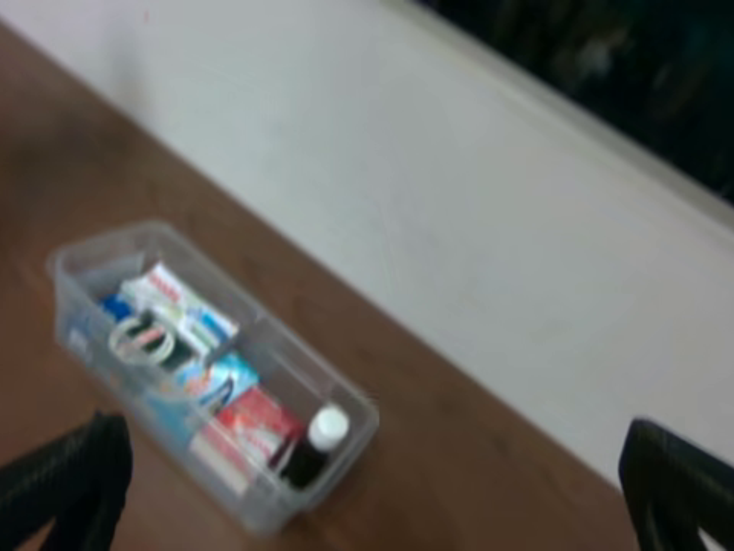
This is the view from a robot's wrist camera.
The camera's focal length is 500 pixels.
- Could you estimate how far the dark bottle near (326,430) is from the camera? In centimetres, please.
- approx. 41.5 centimetres
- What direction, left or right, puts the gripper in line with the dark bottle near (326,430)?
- left
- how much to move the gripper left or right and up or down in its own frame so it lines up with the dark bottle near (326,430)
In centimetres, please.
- left: 4.2 centimetres, down: 22.1 centimetres
